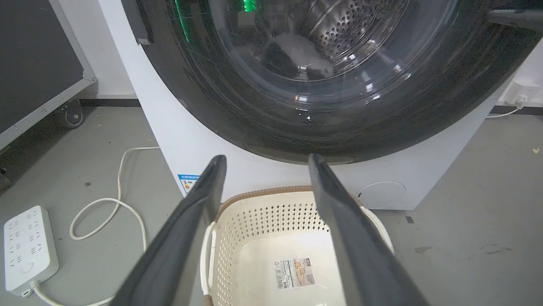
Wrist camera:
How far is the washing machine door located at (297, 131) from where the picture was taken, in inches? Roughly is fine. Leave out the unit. 13
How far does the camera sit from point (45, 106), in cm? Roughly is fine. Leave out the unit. 73
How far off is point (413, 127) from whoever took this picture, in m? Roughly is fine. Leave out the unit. 0.31
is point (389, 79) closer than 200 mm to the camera no
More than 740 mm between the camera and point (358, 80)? no
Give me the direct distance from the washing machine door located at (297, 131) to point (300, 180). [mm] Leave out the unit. 165
